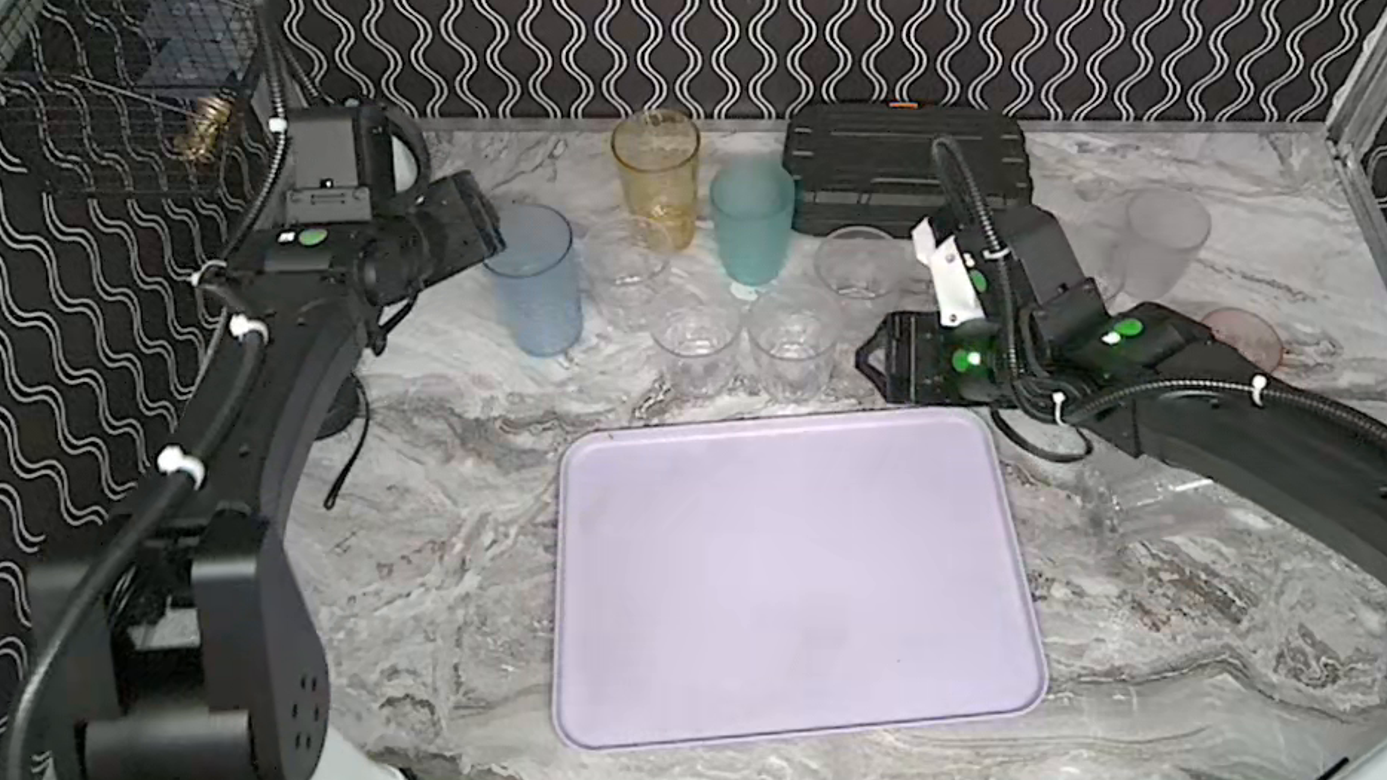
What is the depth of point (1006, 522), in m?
0.93
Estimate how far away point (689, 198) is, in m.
1.06
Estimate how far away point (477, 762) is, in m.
0.82
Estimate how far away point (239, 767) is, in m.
0.45
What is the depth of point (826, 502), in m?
0.97
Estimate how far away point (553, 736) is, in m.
0.82
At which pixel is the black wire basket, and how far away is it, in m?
(123, 28), 0.952 m
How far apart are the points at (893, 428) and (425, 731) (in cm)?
45.7
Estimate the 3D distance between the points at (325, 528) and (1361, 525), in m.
0.78
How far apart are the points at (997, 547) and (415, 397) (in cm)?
53.4
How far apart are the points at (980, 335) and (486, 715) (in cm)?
47.4
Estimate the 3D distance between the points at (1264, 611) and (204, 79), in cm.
94.0
